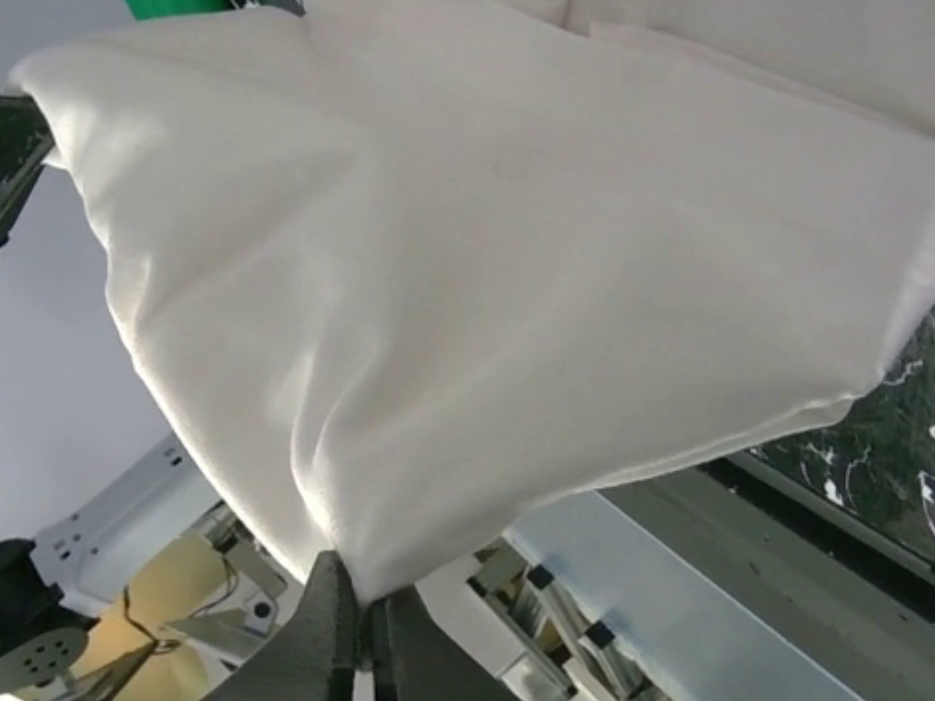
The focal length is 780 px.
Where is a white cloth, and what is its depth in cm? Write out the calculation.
Pixel: (461, 261)
Edges: (133, 353), (817, 91)
Apparent span = sqrt((817 - 133)^2 + (353 - 91)^2) = 732 px
Real span ≈ 16.8 cm
Distance = focal length * real span / apparent span = 780 * 16.8 / 732 = 17.9 cm
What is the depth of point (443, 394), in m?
0.15
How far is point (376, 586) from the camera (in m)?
0.12
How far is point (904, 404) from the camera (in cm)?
22.7
